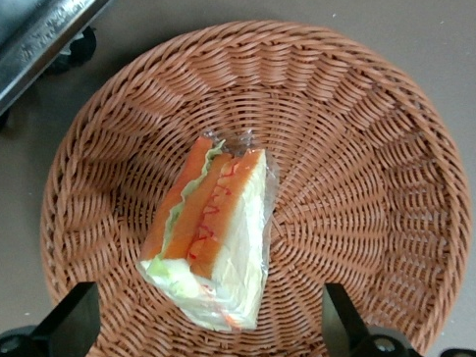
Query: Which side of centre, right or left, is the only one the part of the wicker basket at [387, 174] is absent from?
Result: left
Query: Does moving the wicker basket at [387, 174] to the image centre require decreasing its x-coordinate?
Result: yes
